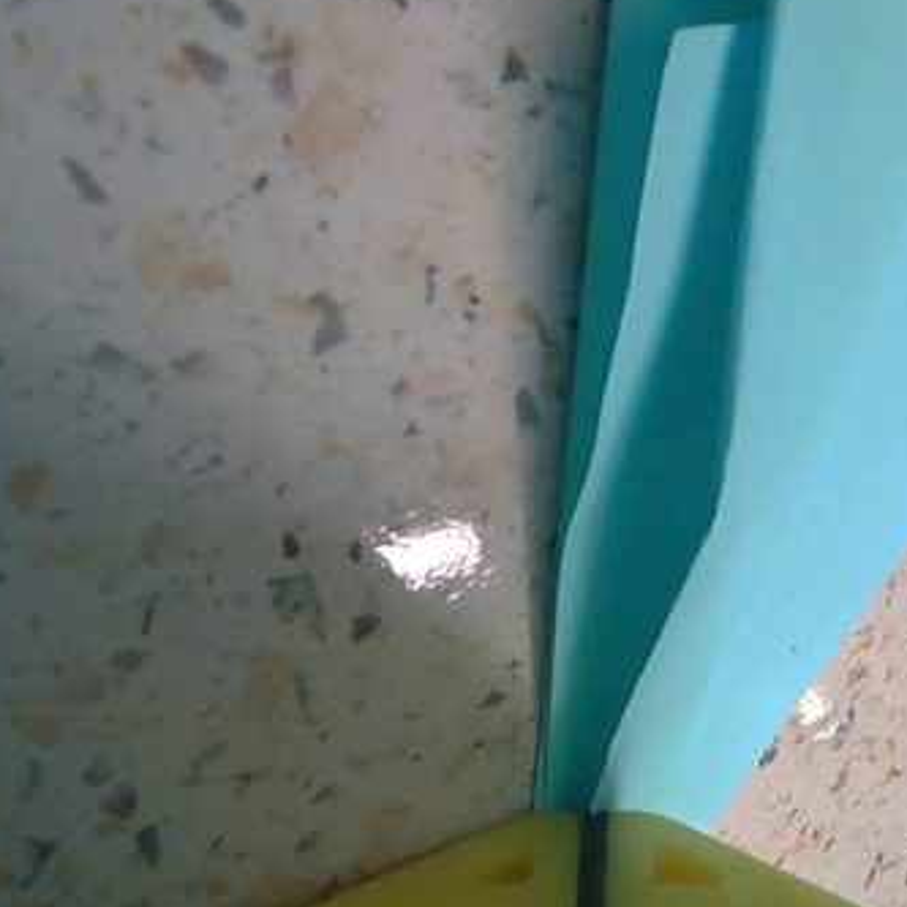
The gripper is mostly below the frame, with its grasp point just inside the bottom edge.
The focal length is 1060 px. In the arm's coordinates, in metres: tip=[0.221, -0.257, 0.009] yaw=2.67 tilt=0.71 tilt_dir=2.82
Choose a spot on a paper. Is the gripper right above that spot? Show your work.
Paper: pixel (905, 241)
Going straight down, the gripper lands at: (572, 854)
Gap right in the image ≈ 0.039 m
Gap up in the image ≈ 0.050 m
Image right, in the arm's axes = (cos(yaw), sin(yaw)) = (cos(2.67), sin(2.67)) = (-0.891, 0.454)
Image up, in the arm's axes = (-sin(yaw), cos(yaw)) = (-0.454, -0.891)
Move = gap right * image right + gap up * image up = 0.039 * (-0.891, 0.454) + 0.050 * (-0.454, -0.891) = (-0.057, -0.027) m
Target = tip + move = (0.221, -0.257) + (-0.057, -0.027) = (0.164, -0.284) m
Distance to move = sqrt((-0.057)^2 + (-0.027)^2) = 0.063 m
Lined up (within 0.02 m)? 0.063 >= 0.02, so no
